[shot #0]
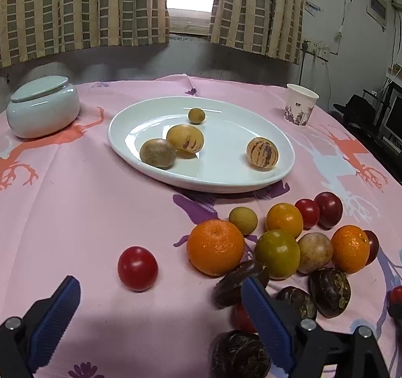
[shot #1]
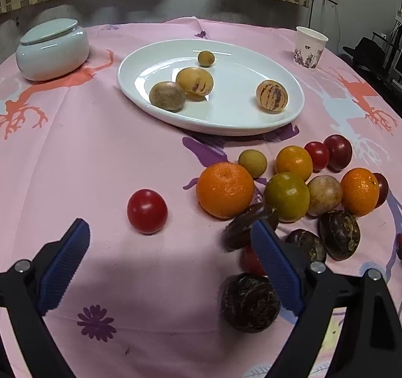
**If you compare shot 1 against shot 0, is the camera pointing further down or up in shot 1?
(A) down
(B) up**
A

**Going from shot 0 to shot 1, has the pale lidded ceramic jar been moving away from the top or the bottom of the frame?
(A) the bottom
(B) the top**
A

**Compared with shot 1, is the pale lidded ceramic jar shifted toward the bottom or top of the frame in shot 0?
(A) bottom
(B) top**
A

